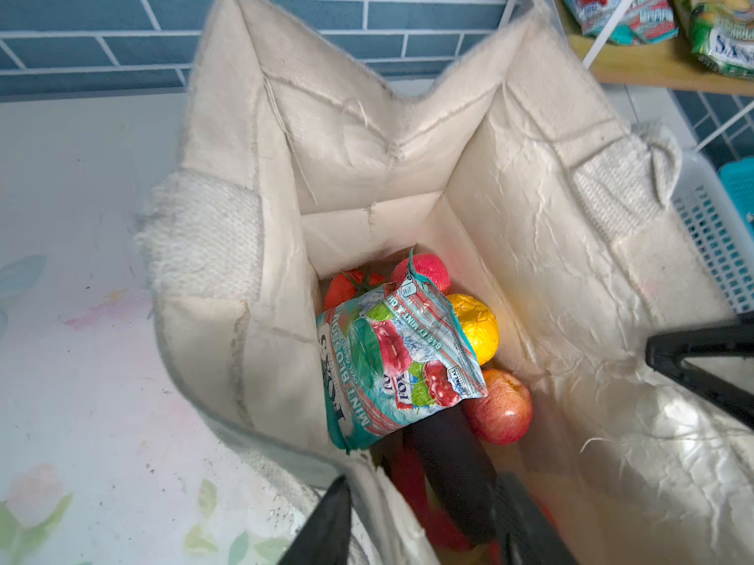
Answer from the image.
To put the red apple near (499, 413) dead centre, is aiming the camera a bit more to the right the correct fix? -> yes
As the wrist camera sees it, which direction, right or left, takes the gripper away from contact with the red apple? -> left
